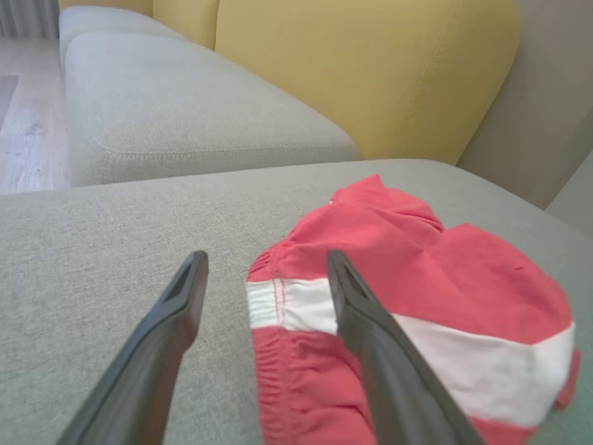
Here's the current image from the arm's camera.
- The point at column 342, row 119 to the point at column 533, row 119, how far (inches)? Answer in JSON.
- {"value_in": 17.1}
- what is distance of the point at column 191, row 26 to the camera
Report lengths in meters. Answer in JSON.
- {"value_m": 1.507}
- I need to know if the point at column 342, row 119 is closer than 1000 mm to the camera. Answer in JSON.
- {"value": true}
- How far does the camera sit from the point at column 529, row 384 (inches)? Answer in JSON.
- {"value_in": 5.0}
